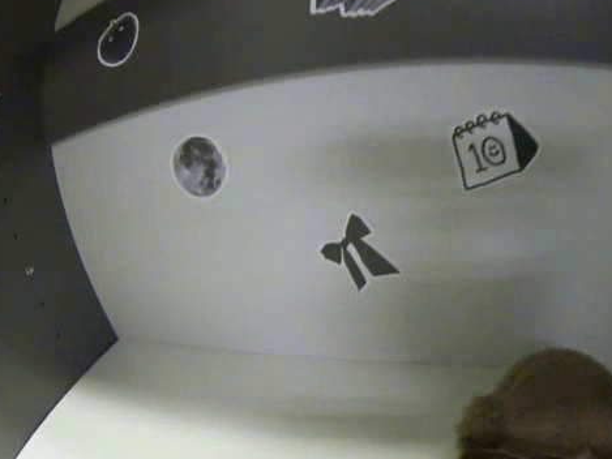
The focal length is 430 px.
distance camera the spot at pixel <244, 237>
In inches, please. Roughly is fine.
Approximately 11 in
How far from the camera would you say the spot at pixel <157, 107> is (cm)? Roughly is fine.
Approximately 26 cm
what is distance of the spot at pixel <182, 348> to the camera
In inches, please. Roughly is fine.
Approximately 13 in
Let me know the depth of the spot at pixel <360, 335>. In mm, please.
Approximately 262 mm
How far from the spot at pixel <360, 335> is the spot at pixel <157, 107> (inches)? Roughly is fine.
Approximately 9 in
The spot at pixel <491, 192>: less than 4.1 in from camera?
Nope
